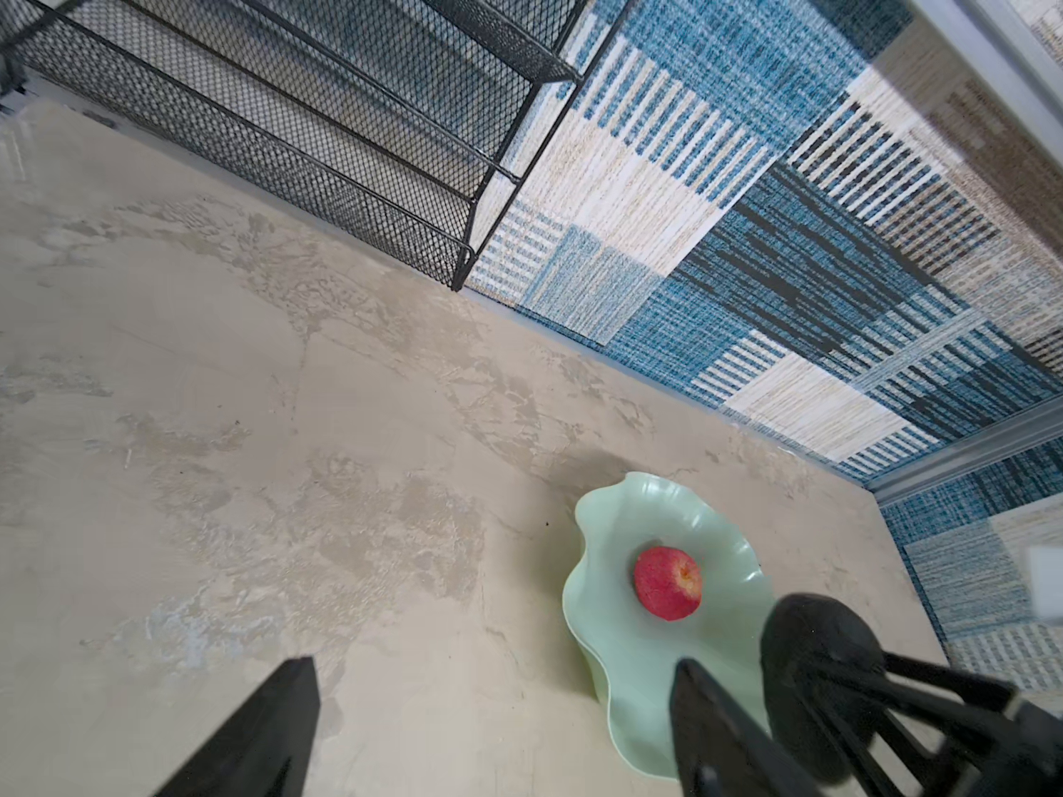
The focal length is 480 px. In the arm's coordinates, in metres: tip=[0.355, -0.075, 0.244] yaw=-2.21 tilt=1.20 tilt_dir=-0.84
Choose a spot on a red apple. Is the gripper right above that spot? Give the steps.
Red apple: at (666, 569)
Going straight down, the gripper lands at: (284, 784)
Error right in the image ≈ 0.260 m
Error up in the image ≈ 0.138 m
Image right, in the arm's axes = (cos(yaw), sin(yaw)) = (cos(-2.21), sin(-2.21)) = (-0.597, -0.803)
Image up, in the arm's axes = (-sin(yaw), cos(yaw)) = (0.803, -0.597)
Move = error right · image right + error up · image up = 0.260 · (-0.597, -0.803) + 0.138 · (0.803, -0.597) = (-0.044, -0.291) m
Goal = tip + move = (0.355, -0.075) + (-0.044, -0.291) = (0.311, -0.366) m
Distance to move = √((-0.044)² + (-0.291)²) = 0.294 m
Lined up (within 0.02 m)? 0.294 ≥ 0.02, so no
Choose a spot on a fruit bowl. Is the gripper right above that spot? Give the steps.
Fruit bowl: at (647, 512)
Going straight down, the gripper lands at: (284, 784)
Error right in the image ≈ 0.253 m
Error up in the image ≈ 0.187 m
Image right, in the arm's axes = (cos(yaw), sin(yaw)) = (cos(-2.21), sin(-2.21)) = (-0.597, -0.803)
Image up, in the arm's axes = (-sin(yaw), cos(yaw)) = (0.803, -0.597)
Move = error right · image right + error up · image up = 0.253 · (-0.597, -0.803) + 0.187 · (0.803, -0.597) = (-0.001, -0.315) m
Goal = tip + move = (0.355, -0.075) + (-0.001, -0.315) = (0.354, -0.390) m
Distance to move = √((-0.001)² + (-0.315)²) = 0.315 m
Lined up (within 0.02 m)? 0.315 ≥ 0.02, so no
